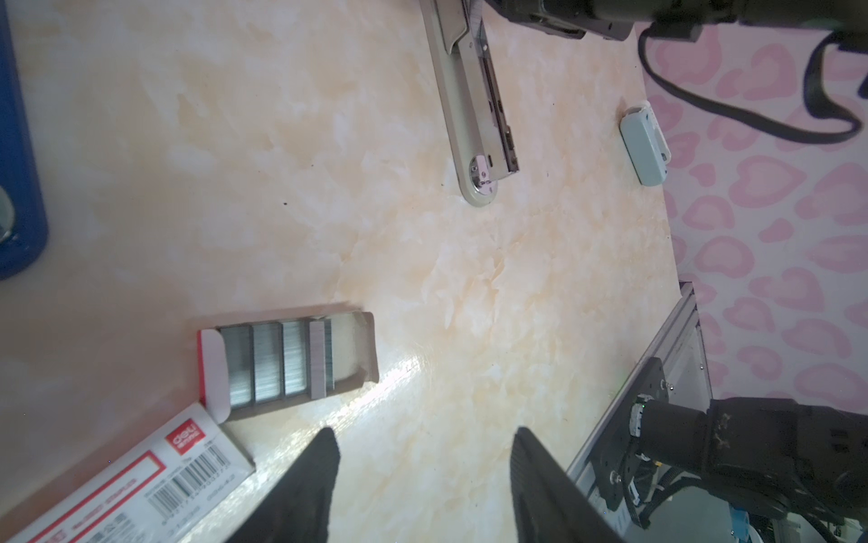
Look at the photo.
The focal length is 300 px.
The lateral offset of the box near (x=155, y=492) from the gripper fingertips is 0.102 m left.
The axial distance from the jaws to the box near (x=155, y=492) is 0.009 m.
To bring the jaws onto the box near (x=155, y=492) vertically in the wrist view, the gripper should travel 0.036 m down.
